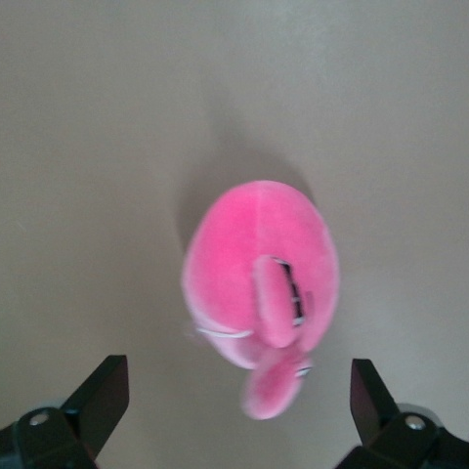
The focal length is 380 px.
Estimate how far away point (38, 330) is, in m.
0.47
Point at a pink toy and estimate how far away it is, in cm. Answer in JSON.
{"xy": [262, 266], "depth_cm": 24.8}
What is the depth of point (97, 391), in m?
0.12
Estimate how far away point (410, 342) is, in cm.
43.6
